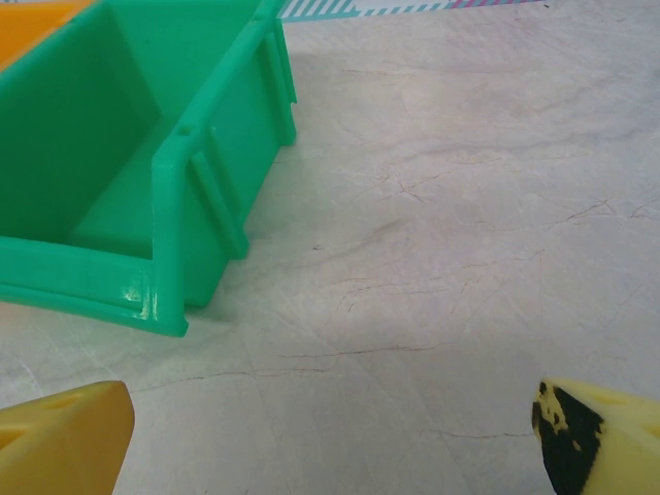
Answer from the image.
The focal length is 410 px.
(1) Q: distance between point [438, 267] and the green container at [113, 174]?
Solution: 0.206m.
(2) Looking at this photo, what's the depth of the green container at [113, 174]?
Solution: 0.255m.
(3) When you look at this picture and think about how far things are from the camera, which would you say is nearer, point [294, 376] or point [573, 175]?
Solution: Point [294, 376].
(4) Of point [409, 470] and point [83, 396], which lies nearer to the camera?
Solution: Point [83, 396].
(5) I want to know how far point [477, 48] is from the camera.
Solution: 0.304m.
(6) Which is the closer of the two, point [492, 374] or point [438, 267]?
Solution: Point [492, 374].
